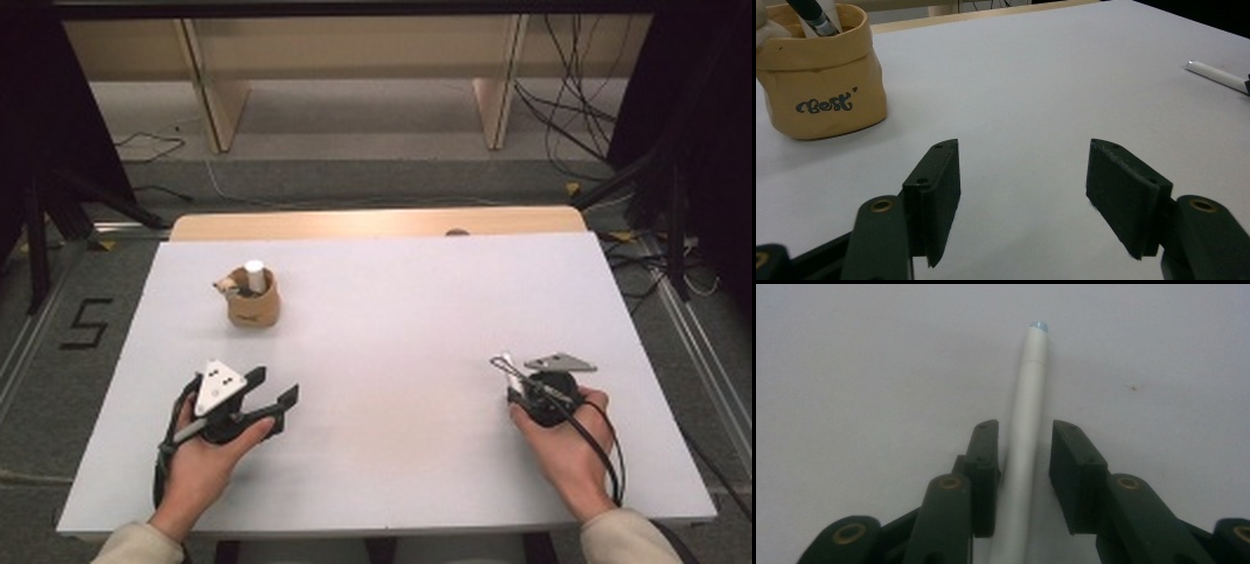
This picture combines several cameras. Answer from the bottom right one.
**how far away is the white pen seen at (x=1029, y=389) from the camera in this shot
[a] 12 cm
[b] 23 cm
[c] 3 cm
[d] 6 cm**
a

**what's the gap in depth from the spot at (x=1022, y=475) to the spot at (x=1146, y=352)
[a] 6 cm
[b] 3 cm**
b

**The white pen seen at (x=1029, y=389) from the spot at (x=1146, y=352), distance?
[a] 7 cm
[b] 1 cm
[c] 3 cm
[d] 2 cm**
a

